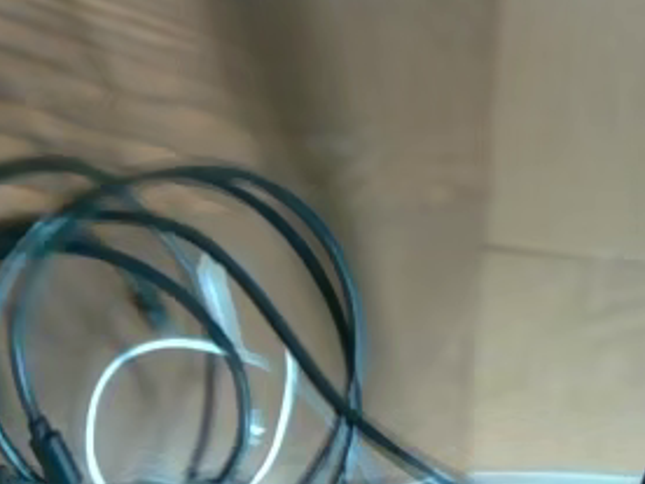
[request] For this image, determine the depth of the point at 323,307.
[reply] About 21.6 inches from the camera.
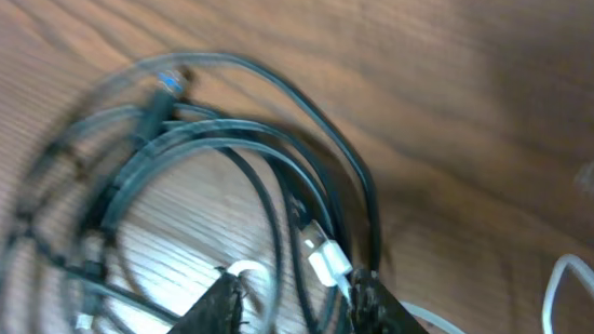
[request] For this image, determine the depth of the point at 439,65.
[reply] About 7.1 inches from the camera.
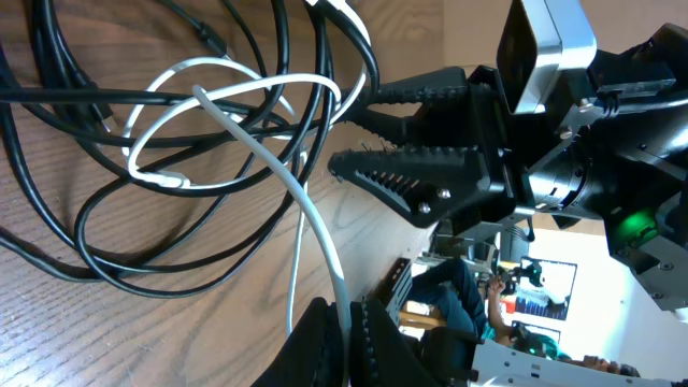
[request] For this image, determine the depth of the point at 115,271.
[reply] About 7.9 inches from the camera.
